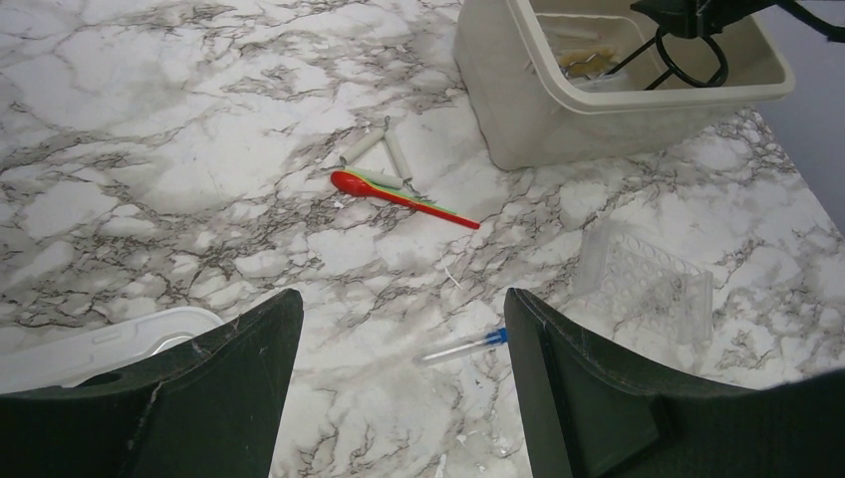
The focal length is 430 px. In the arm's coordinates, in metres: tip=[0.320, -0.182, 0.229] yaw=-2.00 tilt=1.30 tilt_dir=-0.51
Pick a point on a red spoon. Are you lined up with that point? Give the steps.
Red spoon: at (347, 181)
Spot straight below the gripper: (338, 374)
Offset right in the picture ≈ -0.006 m, ignoring height (the point only appears right of the landing spot because of the viewpoint)
Offset up in the picture ≈ 0.164 m
Picture right, in the arm's axes = (cos(yaw), sin(yaw)) = (cos(-2.00), sin(-2.00)) = (-0.416, -0.909)
Picture up, in the arm's axes = (-sin(yaw), cos(yaw)) = (0.909, -0.416)
Move = offset right * picture right + offset up * picture up = -0.006 * (-0.416, -0.909) + 0.164 * (0.909, -0.416) = (0.152, -0.063) m
New position = tip + move = (0.320, -0.182) + (0.152, -0.063) = (0.472, -0.245) m
Length of the move = sqrt(0.152^2 + (-0.063)^2) = 0.165 m
Lined up (within 0.02 m)? 0.165 >= 0.02, so no
